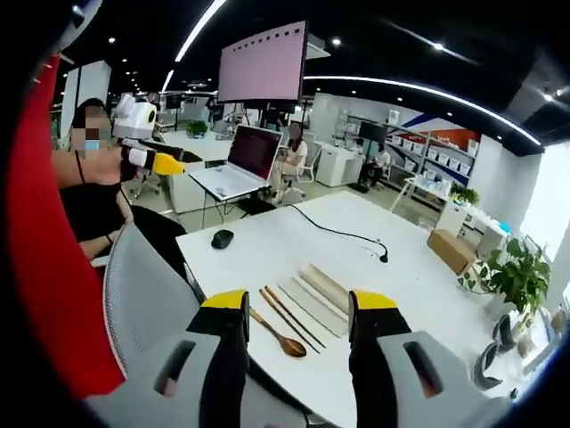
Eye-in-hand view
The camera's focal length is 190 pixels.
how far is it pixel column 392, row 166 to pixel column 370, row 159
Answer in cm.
132.4 centimetres
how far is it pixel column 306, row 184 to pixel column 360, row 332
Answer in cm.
379.3 centimetres
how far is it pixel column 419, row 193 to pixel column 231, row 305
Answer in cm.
555.8 centimetres
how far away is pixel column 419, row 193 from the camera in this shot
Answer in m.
4.397 metres
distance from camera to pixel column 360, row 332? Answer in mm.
63 millimetres
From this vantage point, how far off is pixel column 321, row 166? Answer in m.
3.974 metres
